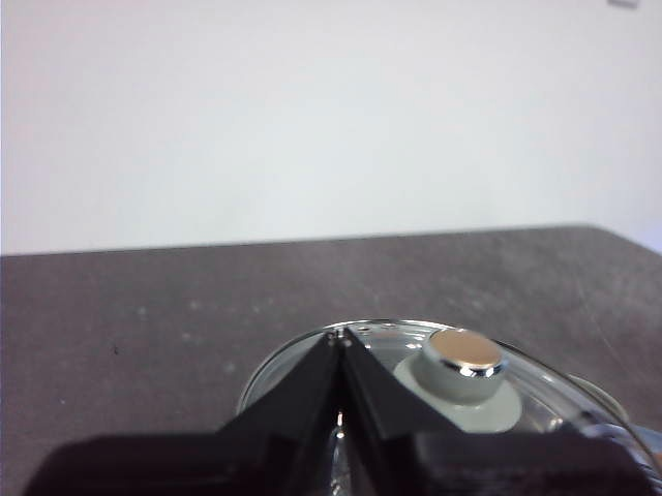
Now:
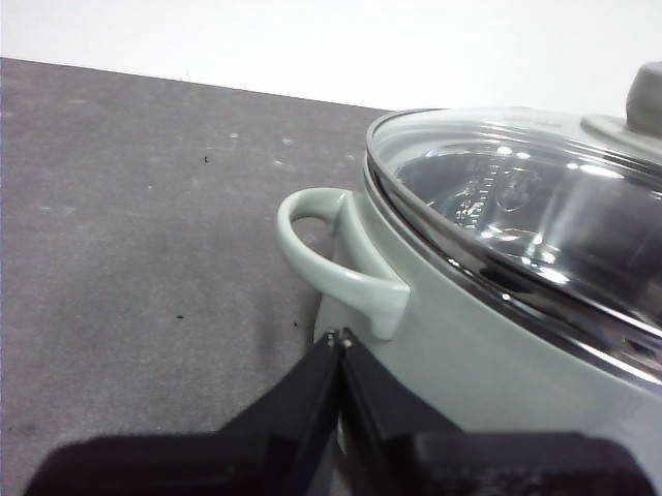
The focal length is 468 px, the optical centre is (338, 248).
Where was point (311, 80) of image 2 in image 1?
[213, 227]
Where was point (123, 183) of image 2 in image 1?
[36, 403]
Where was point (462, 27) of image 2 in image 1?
[340, 165]
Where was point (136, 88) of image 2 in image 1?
[40, 273]
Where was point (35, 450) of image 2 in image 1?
out of view
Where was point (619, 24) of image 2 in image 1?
[469, 142]
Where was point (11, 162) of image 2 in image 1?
out of view
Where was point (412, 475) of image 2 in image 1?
on the gripper
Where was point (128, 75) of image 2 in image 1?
[32, 258]
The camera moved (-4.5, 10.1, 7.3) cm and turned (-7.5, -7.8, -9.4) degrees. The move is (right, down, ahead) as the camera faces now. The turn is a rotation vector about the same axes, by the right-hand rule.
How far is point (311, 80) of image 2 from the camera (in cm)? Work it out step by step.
Match in image 1: (213, 227)
Lens distortion: small
With the camera's turn undone = (213, 227) rotated by (7.5, 7.8, 9.4) degrees = (288, 152)
Parallax in y = 152 - 80 = 72 px
Pixels from centre = 152 - 248 = -96 px
Depth = (focal length * move down - pixels from centre * move ahead) / parallax = (468 * 10.1 - (-96) * 7.3) / 72 = (4726.8 - (-700.8)) / 72 = 5427.6 / 72 = 75.4 cm
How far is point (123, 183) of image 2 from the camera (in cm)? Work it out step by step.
Match in image 1: (36, 403)
Lens distortion: small
With the camera's turn undone = (36, 403) rotated by (7.5, 7.8, 9.4) degrees = (112, 288)
Parallax in y = 288 - 183 = 105 px
Pixels from centre = 288 - 248 = 40 px
Depth = (focal length * move down - pixels from centre * move ahead) / parallax = (468 * 10.1 - 40 * 7.3) / 105 = (4726.8 - 292) / 105 = 4434.8 / 105 = 42.2 cm
